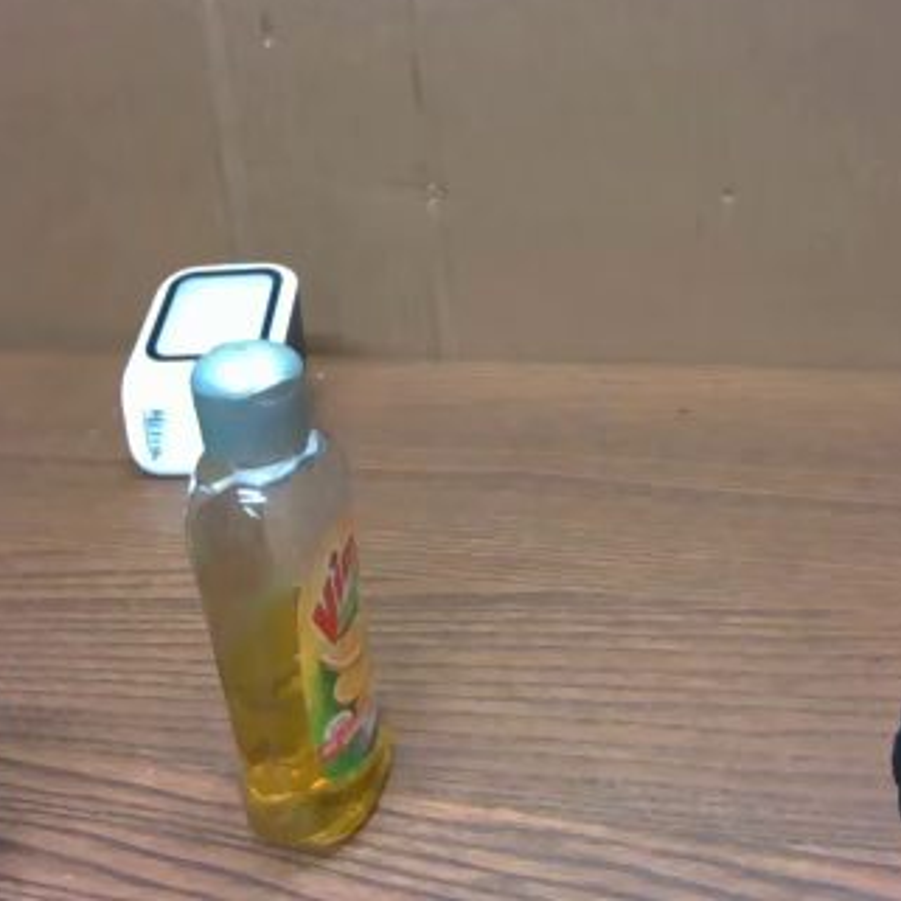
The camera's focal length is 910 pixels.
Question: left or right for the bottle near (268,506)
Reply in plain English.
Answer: The bottle near (268,506) is positioned to the gripper's left.

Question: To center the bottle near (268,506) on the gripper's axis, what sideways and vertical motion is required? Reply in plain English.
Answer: To line the gripper up with the bottle near (268,506) in its own frame, it should move 5.4 cm to the left and 6.1 cm down.

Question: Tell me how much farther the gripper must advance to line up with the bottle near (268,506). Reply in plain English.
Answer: Along where the gripper points, the separation between its tips and the bottle near (268,506) is 14.1 cm.

